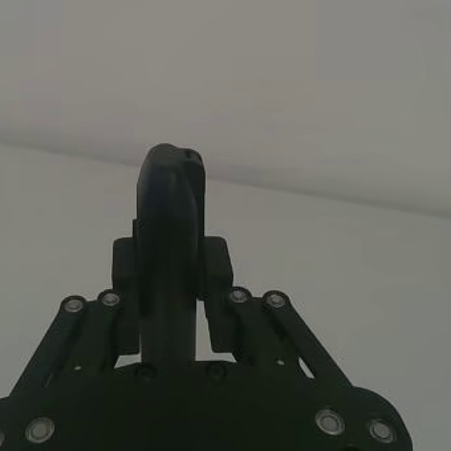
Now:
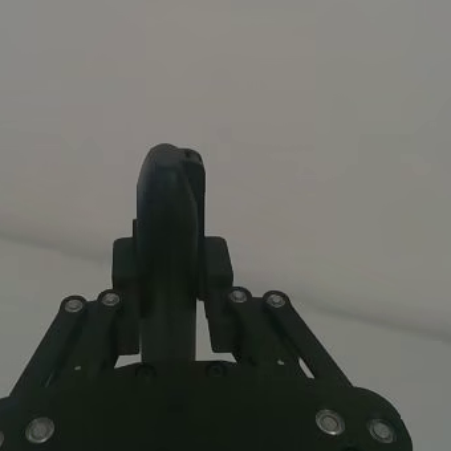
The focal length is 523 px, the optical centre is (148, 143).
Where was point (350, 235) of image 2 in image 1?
[368, 124]
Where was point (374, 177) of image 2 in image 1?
[395, 59]
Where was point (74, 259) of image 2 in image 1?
[82, 164]
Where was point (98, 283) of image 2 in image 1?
[107, 185]
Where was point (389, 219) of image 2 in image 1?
[409, 105]
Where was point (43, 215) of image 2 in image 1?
[47, 121]
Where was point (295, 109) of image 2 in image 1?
out of view
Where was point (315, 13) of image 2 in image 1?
out of view
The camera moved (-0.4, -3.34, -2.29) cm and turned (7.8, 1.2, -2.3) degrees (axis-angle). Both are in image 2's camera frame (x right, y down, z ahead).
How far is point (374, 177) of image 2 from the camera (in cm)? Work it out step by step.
Same point in image 1: (395, 59)
Lens distortion: small
Corrected for the turn = (395, 59) rotated by (-7.8, -1.2, 2.3) degrees = (381, 141)
Shift in y = 141 - 177 = -36 px
Pixels from centre = 141 - 143 = -2 px
Depth = (focal length * move down - pixels from centre * move ahead) / shift = (523 * (-3.34) - (-2) * (-2.29)) / (-36) = (-1746.82 - 4.58) / (-36) = -1751.4 / (-36) = 48.7 cm
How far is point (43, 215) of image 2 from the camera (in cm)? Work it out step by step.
Same point in image 1: (47, 121)
Lens distortion: small
Corrected for the turn = (47, 121) rotated by (-7.8, -1.2, 2.3) degrees = (35, 188)
Shift in y = 188 - 215 = -27 px
Pixels from centre = 188 - 143 = 45 px
Depth = (focal length * move down - pixels from centre * move ahead) / shift = (523 * (-3.34) - 45 * (-2.29)) / (-27) = (-1746.82 - (-103.05)) / (-27) = -1643.77 / (-27) = 60.9 cm
